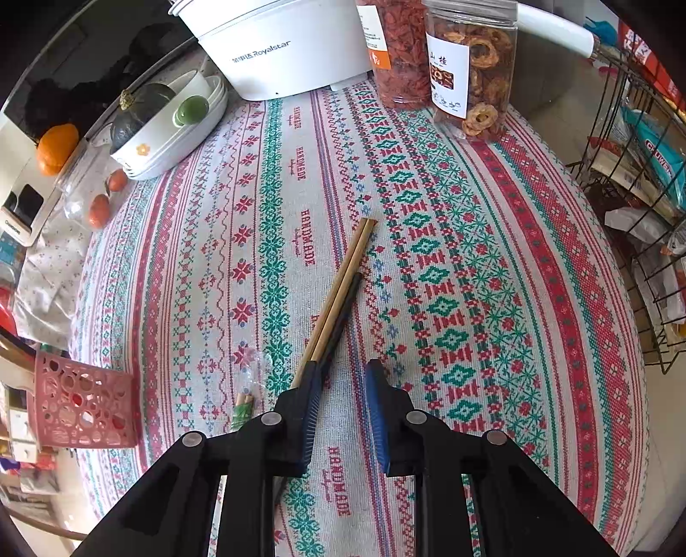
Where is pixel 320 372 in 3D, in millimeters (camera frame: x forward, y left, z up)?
(131, 12, -36)

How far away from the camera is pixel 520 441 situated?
0.095 meters

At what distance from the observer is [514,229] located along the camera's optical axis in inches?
5.01

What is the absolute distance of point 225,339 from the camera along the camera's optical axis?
15.3cm

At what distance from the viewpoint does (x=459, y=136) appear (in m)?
0.156

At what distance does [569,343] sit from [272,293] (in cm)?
17.2

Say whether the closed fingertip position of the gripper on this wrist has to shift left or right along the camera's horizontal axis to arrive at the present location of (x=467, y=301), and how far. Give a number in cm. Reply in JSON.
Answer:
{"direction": "right", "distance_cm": 6.1}

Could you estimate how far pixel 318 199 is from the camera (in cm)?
16.6

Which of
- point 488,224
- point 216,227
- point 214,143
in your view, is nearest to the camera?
point 488,224

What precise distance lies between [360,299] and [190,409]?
0.134m

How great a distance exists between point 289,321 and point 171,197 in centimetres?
20.8

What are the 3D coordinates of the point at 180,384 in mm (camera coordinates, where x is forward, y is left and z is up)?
(153, 115, -58)

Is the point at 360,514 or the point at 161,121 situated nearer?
the point at 360,514

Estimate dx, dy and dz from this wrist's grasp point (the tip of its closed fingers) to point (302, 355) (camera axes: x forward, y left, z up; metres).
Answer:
(0.008, 0.024, 0.008)

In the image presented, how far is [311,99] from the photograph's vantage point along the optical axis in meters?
0.209

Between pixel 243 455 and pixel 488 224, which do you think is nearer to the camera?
pixel 243 455

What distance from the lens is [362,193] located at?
159mm

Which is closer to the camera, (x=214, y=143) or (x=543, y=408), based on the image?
(x=543, y=408)

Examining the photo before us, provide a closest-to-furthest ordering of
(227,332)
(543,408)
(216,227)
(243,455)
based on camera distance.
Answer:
1. (243,455)
2. (543,408)
3. (227,332)
4. (216,227)

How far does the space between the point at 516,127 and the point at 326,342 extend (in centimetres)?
22.3

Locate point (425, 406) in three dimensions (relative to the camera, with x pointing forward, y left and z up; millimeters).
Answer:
(115, -39, -50)

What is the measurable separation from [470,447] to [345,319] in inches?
3.47

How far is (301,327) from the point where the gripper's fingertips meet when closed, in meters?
0.036

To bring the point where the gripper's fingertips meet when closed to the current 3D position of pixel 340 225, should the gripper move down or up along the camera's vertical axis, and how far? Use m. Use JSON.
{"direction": "up", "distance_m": 0.083}

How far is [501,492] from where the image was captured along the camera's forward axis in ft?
0.150

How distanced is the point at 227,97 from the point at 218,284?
251 millimetres

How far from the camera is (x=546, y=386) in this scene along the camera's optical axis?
99mm
